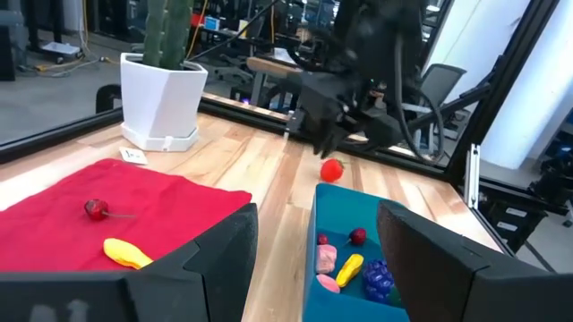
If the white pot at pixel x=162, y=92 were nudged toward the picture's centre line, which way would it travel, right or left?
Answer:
right
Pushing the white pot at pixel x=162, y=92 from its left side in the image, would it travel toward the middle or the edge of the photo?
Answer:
the middle
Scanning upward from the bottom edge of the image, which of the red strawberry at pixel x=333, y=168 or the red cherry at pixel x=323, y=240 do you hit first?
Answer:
the red cherry
